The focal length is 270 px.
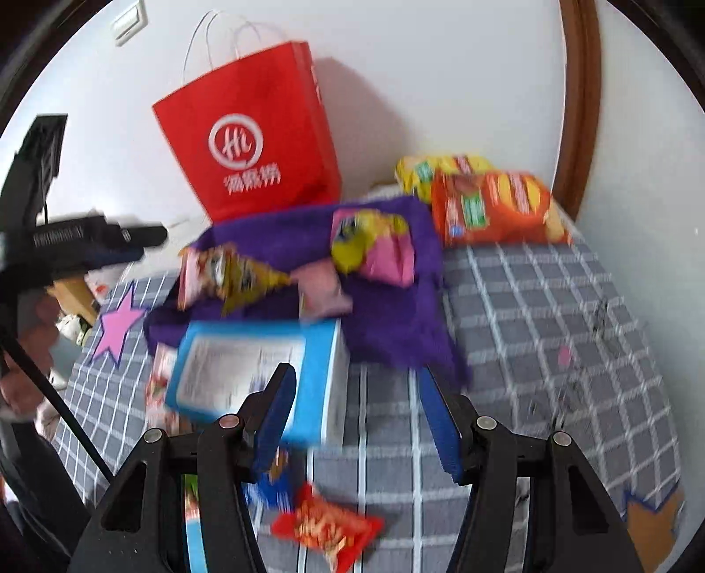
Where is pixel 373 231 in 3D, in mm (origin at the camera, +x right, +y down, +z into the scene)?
(17, -72, 276)

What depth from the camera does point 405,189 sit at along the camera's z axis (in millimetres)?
382

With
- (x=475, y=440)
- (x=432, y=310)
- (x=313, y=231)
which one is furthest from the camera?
(x=313, y=231)

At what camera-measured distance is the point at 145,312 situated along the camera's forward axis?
1.118 ft

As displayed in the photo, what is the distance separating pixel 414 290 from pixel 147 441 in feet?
0.794

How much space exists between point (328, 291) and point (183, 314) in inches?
7.99

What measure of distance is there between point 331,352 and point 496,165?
483 mm

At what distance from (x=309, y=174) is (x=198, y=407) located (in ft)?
1.044

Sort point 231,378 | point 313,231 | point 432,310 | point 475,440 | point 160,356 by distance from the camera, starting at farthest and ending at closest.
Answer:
point 313,231 → point 160,356 → point 432,310 → point 231,378 → point 475,440

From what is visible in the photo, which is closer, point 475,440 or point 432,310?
point 475,440

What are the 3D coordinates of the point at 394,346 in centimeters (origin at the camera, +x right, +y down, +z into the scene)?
(3.0, 3.8, 21.8)

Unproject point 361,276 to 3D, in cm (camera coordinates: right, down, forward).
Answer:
(0.4, -2.6, 29.6)

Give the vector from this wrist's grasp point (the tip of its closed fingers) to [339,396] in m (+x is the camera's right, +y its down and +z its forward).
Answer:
(-0.015, 0.035, 0.063)

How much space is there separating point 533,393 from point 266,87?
1.424ft

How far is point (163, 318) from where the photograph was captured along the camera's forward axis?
27.8 cm

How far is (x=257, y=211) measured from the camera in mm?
394

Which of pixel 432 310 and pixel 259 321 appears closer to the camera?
pixel 432 310

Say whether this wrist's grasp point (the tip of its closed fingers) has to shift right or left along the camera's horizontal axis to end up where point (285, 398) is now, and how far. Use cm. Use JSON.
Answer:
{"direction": "left", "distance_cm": 2.8}

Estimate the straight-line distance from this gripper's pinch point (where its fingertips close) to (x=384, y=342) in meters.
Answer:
0.091

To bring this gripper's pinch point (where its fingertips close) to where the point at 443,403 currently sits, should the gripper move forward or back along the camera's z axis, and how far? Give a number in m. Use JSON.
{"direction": "back", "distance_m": 0.043}

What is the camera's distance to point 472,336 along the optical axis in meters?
0.238

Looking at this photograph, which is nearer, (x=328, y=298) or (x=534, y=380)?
(x=534, y=380)

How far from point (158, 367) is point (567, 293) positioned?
19.18 inches

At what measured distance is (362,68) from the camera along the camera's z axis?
31.3 centimetres

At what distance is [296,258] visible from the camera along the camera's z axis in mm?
343

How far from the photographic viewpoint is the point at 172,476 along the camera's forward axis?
0.163 ft

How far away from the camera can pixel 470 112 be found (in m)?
0.359
